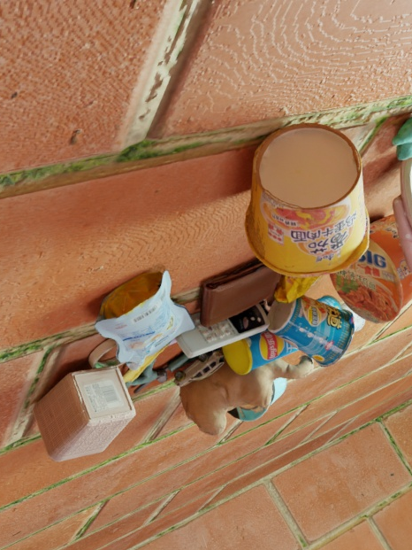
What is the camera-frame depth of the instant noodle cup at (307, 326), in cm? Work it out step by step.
Opposite edges: (271, 306), (349, 345)
Physical span across the view ≈ 13.3 cm
Span in the image = √((349 - 271)² + (345 - 306)²) = 87 px
Focal length ≈ 810 px
Distance from the camera = focal length × physical span / span in the image = 810 × 13.3 / 87 = 123.8 cm
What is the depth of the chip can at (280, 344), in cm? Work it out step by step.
Opposite edges: (223, 347), (352, 334)
Physical span across the view ≈ 21.1 cm
Span in the image = √((352 - 223)² + (347 - 334)²) = 130 px
Distance from the camera = focal length × physical span / span in the image = 810 × 21.1 / 130 = 131.5 cm
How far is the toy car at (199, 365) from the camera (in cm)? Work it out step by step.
Opposite edges: (174, 380), (224, 357)
Physical span across the view ≈ 8.8 cm
Span in the image = √((224 - 174)² + (380 - 357)²) = 55 px
Distance from the camera = focal length × physical span / span in the image = 810 × 8.8 / 55 = 129.6 cm
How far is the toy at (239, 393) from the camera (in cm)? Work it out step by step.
Opposite edges: (192, 421), (305, 356)
Physical span across the view ≈ 21.4 cm
Span in the image = √((305 - 192)² + (421 - 356)²) = 130 px
Distance from the camera = focal length × physical span / span in the image = 810 × 21.4 / 130 = 133.3 cm
